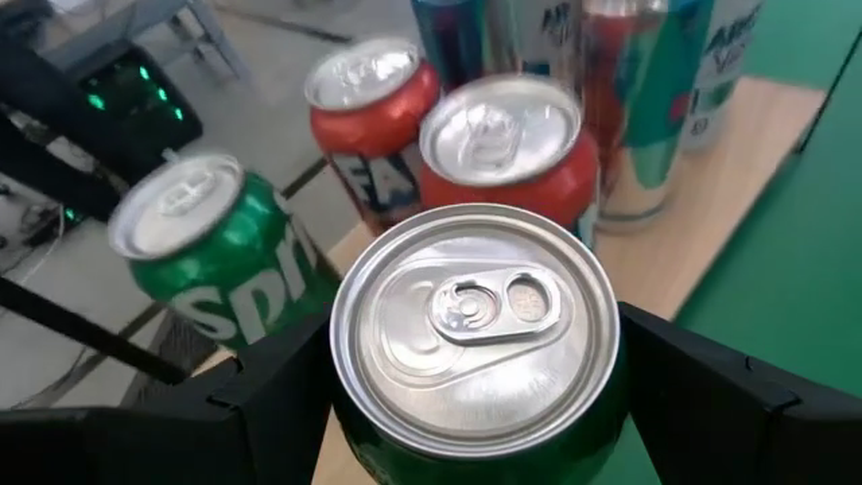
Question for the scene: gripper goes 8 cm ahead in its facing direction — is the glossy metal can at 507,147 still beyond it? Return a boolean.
false

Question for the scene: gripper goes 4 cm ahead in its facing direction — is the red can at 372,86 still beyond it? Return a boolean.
true

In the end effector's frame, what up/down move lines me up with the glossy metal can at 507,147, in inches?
Move the gripper 1.5 in up.

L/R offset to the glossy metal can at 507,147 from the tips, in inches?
Probably 0.5 in right.

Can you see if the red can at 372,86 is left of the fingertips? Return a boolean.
true

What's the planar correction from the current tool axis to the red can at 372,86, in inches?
Go 1.5 in left and 2.2 in up.

